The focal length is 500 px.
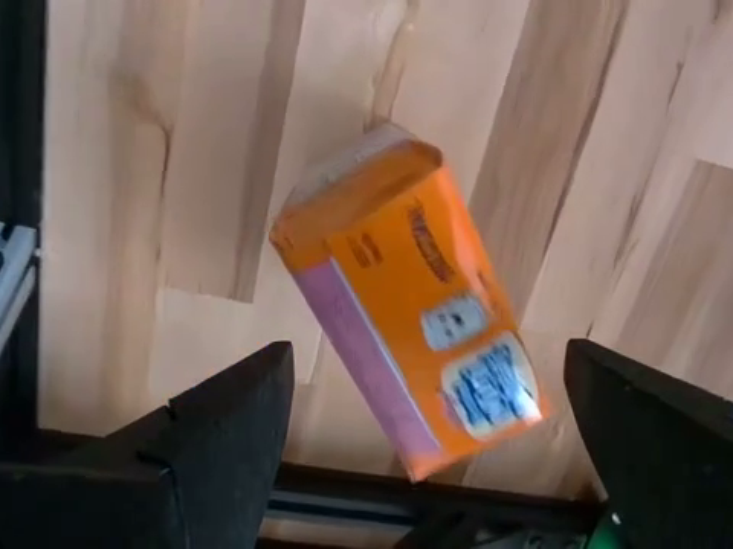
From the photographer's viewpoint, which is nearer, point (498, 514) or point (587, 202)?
point (587, 202)

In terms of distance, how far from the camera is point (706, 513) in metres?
0.063

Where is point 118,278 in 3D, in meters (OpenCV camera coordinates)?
(-0.116, 0.002, 0.235)

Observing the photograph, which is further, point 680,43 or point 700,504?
point 680,43

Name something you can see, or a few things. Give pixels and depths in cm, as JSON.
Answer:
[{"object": "orange box", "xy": [411, 298], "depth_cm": 10.5}]

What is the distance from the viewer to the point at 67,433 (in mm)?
261

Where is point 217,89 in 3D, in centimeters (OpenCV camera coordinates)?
(-6.2, -7.8, 21.0)

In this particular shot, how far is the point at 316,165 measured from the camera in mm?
220

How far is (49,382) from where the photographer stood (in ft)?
0.826

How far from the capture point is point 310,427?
267mm

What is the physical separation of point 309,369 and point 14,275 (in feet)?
0.456

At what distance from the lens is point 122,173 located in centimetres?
22.0

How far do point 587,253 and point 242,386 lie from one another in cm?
20.6

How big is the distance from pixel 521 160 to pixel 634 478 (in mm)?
171

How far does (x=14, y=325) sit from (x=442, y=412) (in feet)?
0.727

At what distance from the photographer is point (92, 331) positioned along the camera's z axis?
24.4cm

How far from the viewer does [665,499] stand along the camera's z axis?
0.071m

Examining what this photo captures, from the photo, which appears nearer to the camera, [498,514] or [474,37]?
[474,37]
